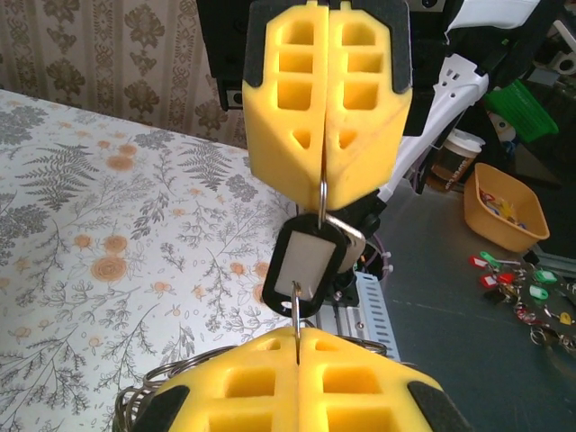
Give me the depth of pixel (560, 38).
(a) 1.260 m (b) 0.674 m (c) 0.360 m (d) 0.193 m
(b)
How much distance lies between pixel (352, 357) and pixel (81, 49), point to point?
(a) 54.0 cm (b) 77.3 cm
(b)
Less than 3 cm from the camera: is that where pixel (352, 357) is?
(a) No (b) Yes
(a)
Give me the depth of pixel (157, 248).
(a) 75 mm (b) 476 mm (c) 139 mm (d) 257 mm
(b)
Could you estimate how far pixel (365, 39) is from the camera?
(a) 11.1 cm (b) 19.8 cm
(a)
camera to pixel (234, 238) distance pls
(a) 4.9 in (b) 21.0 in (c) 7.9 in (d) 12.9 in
(b)
